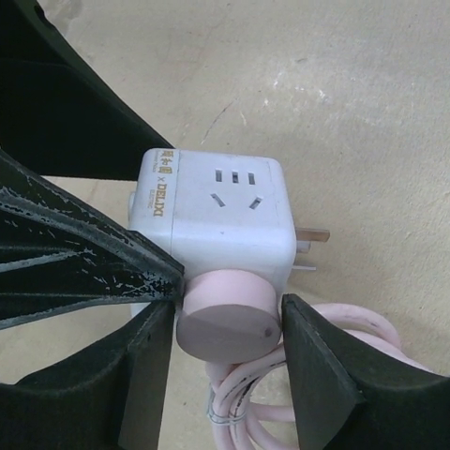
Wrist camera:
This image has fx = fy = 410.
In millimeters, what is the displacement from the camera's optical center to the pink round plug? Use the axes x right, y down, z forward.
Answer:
(-1, 31, 136)
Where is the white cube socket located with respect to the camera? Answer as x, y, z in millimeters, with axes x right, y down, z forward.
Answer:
(-8, -7, 143)
